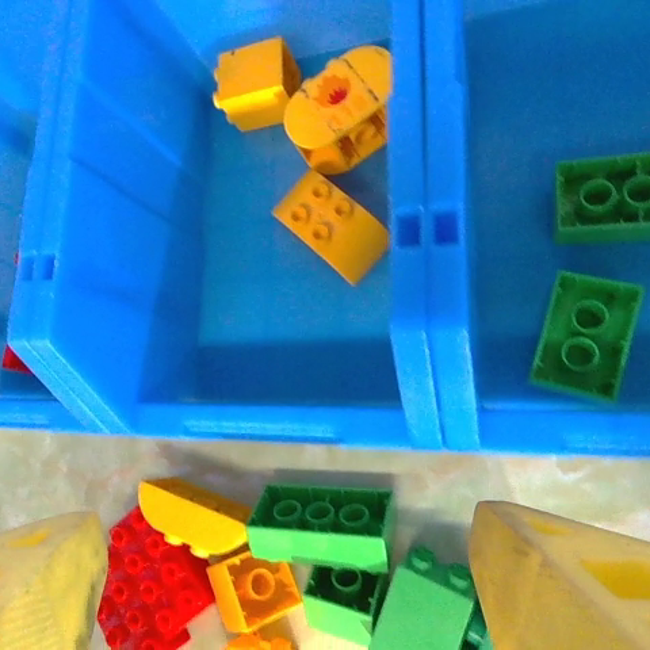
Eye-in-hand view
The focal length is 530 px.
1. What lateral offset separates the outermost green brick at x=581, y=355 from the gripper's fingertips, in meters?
Right: 0.123 meters
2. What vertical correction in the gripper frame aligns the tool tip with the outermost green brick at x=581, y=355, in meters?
Down: 0.029 meters
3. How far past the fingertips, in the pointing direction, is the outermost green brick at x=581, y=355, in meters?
0.121 meters
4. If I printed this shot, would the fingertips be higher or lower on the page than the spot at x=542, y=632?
Higher
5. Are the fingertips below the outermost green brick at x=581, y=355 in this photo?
Yes
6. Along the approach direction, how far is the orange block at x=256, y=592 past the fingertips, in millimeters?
104 millimeters
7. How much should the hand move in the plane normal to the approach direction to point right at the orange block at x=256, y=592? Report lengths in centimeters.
Left: 1.2 centimeters, down: 14.7 centimeters
